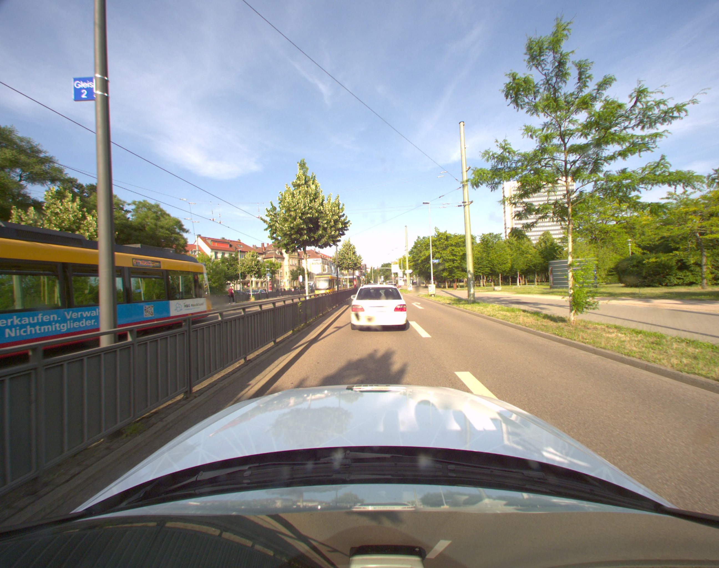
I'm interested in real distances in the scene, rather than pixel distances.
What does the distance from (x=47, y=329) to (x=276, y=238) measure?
744 cm

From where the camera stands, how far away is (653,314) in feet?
28.2

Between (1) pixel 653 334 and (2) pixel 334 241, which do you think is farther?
(2) pixel 334 241

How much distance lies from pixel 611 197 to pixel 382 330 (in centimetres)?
719

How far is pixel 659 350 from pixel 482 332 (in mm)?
3576

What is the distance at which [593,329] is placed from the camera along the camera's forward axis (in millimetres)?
6856

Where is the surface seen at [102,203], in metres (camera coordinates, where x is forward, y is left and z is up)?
(2.46, 2.39, 0.71)

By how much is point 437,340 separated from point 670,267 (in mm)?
25592

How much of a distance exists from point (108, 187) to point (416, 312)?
12.5 m

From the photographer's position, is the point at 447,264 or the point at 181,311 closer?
the point at 181,311

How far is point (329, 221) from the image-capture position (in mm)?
11196

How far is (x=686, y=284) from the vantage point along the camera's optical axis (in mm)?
20967

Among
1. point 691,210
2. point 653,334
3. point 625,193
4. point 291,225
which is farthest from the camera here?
point 691,210

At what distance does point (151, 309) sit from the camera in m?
10.1

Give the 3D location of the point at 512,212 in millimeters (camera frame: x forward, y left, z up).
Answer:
(9427, -5182, 2415)

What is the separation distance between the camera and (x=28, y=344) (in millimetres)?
1726

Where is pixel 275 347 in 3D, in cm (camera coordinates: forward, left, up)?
(586, 194, -139)

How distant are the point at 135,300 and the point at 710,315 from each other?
60.1 ft

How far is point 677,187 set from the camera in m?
5.34

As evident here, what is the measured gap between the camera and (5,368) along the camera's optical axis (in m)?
1.62

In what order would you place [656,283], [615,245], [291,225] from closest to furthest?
[291,225]
[656,283]
[615,245]

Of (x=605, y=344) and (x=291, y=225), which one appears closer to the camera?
(x=605, y=344)

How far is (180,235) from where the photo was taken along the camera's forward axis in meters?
27.8
